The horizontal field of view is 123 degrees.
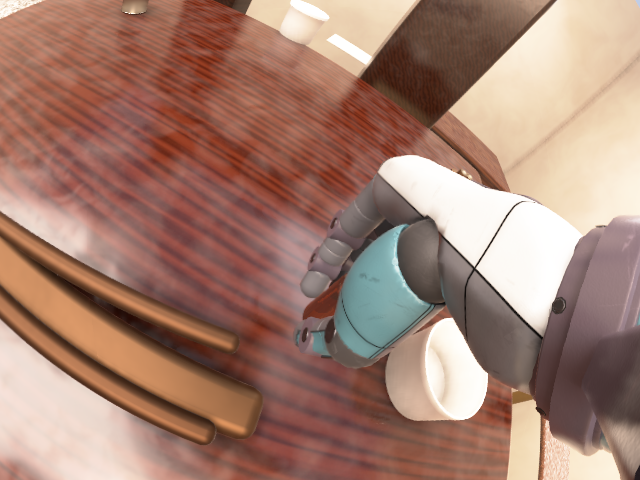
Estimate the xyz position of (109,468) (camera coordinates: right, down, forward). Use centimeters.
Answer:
(-14.9, 16.2, 12.7)

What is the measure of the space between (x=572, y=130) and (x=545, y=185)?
57.4 centimetres

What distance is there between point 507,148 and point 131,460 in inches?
112.09

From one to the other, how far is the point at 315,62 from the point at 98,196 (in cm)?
56.1

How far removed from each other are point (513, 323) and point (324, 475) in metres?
0.236

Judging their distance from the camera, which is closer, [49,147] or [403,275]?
[403,275]

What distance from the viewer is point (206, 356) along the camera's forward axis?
0.697ft

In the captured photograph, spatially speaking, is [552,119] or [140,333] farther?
[552,119]

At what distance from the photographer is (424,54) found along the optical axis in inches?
26.86

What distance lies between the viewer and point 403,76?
0.750 meters

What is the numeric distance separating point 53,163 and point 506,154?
2.846 m

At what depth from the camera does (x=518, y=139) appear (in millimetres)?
2055

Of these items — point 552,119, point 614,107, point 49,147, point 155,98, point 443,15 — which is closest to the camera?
point 49,147

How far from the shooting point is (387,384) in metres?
0.276

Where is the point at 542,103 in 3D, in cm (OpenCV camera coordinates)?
(179.9, -110.4, 174.8)

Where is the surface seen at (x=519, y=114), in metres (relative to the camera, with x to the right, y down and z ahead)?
(1.632, -1.027, 1.896)

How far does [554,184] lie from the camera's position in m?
1.722

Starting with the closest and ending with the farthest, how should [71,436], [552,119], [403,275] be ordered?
[403,275]
[71,436]
[552,119]

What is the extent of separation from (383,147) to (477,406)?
449 mm

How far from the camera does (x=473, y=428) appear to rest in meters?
0.303

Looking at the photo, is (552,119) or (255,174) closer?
(255,174)

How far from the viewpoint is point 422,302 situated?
95 mm

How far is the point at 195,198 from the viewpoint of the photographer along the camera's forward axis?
0.279 metres
